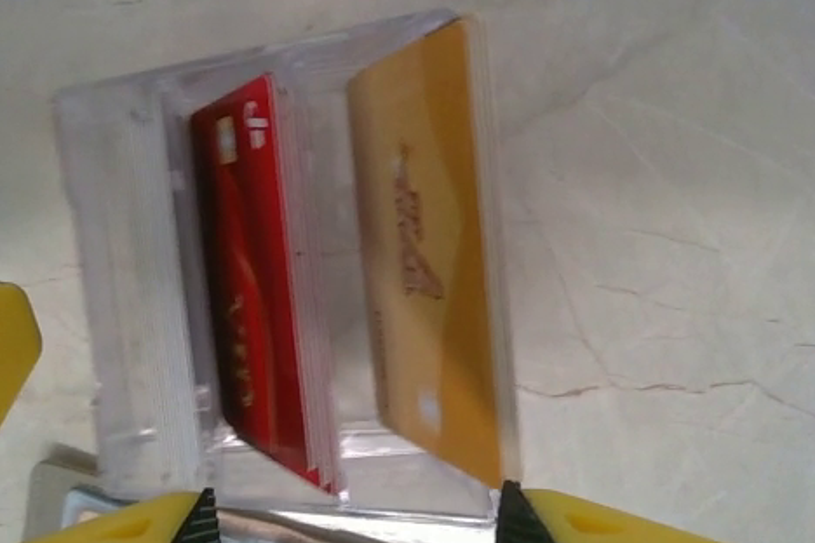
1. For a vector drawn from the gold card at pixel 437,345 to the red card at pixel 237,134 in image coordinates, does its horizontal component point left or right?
left
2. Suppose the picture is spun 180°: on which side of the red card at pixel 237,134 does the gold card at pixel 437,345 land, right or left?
left
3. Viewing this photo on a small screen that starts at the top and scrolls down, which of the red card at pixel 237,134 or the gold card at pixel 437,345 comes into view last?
the gold card
